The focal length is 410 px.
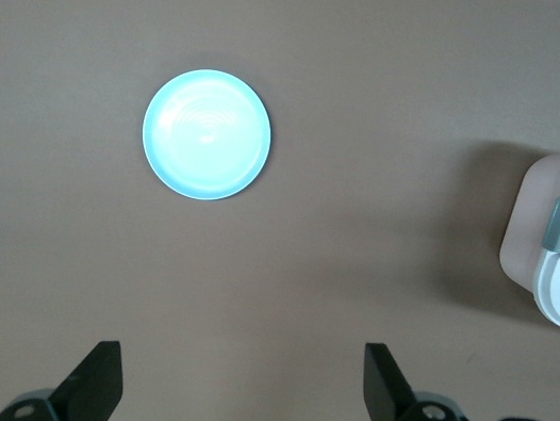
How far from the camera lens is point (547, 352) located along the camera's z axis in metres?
0.658

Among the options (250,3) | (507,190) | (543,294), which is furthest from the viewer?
(507,190)

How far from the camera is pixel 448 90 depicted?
1.977 ft

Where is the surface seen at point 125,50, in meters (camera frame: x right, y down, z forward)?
(-0.225, -0.232, 0.591)

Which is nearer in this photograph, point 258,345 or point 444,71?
point 444,71

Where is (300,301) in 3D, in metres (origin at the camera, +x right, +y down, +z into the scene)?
(0.032, 0.141, 0.643)

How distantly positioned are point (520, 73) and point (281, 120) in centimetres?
35.1

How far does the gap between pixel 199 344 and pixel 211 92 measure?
0.389 meters

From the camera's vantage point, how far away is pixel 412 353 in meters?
0.656

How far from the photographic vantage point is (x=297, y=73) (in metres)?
0.598

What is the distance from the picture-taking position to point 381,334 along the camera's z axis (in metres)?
0.652

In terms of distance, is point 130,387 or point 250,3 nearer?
point 250,3

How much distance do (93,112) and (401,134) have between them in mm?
457

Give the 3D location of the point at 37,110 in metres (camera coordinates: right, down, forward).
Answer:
(-0.361, -0.149, 0.600)

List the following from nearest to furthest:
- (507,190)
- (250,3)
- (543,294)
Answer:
1. (543,294)
2. (250,3)
3. (507,190)

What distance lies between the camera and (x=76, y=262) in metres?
0.631

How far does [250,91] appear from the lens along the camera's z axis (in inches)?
23.07

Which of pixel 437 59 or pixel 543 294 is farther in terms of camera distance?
pixel 437 59

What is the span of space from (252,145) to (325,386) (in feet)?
1.305

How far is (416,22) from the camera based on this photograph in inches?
23.21

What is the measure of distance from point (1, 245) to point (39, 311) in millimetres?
119

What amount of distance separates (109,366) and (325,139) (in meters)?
0.513

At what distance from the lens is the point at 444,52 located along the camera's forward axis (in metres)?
0.595
